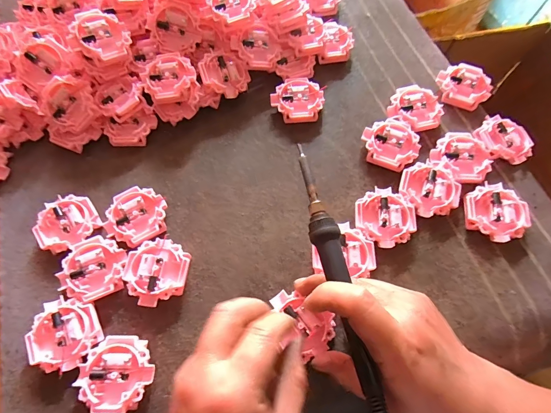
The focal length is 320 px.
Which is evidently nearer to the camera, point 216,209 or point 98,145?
point 216,209

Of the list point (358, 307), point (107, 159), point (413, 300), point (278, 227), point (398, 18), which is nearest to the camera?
point (358, 307)

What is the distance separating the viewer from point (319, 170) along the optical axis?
1.047 feet

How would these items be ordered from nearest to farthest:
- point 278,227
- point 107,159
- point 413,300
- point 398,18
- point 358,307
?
point 358,307 < point 413,300 < point 278,227 < point 107,159 < point 398,18

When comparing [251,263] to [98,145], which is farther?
[98,145]

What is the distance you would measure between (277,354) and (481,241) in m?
0.217

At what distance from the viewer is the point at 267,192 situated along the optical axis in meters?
0.312

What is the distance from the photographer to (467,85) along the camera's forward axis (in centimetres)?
34.8

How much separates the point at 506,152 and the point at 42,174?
0.461 m

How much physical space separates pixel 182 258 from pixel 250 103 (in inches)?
7.22

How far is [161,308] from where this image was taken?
271 mm

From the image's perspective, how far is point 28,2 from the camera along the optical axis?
0.385 m

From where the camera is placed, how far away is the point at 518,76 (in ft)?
2.440

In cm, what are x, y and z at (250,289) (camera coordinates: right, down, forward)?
(-2.2, 7.1, 27.6)

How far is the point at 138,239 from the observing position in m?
0.285

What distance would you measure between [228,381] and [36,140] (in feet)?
1.044

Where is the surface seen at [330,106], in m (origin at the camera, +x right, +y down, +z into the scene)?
(0.060, -0.110, 0.355)

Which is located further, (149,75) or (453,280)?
(149,75)

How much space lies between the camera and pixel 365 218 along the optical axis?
0.291 meters

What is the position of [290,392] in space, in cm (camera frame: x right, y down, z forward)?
(0.9, 11.4, 19.9)

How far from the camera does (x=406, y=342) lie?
18.9cm

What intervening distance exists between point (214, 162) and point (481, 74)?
0.994 ft

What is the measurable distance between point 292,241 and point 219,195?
0.082 metres
